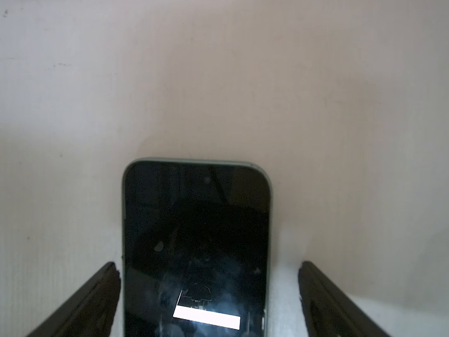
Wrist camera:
Would the gripper still be short of the phone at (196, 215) after advancing 31 mm in the direction it points? Return a boolean.
Answer: False
I need to line up with the phone. How far sideways?
Answer: 5 mm left.
According to the camera on the gripper, do we move up or down to point at the phone?
Answer: Up.
